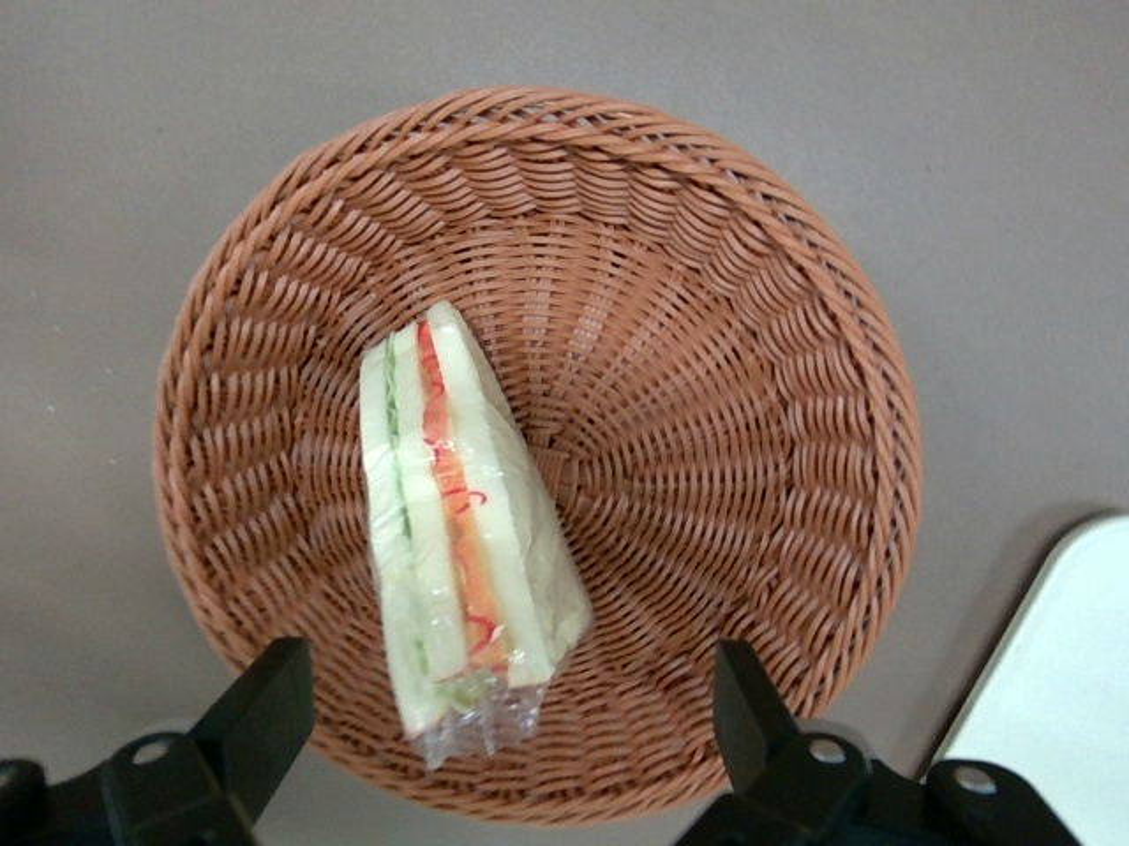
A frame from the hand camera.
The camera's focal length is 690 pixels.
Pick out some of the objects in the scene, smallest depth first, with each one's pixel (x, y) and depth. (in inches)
1. wrapped sandwich: [482, 594]; 8.1 in
2. brown wicker basket: [713, 397]; 11.3 in
3. white tray: [1050, 705]; 12.8 in

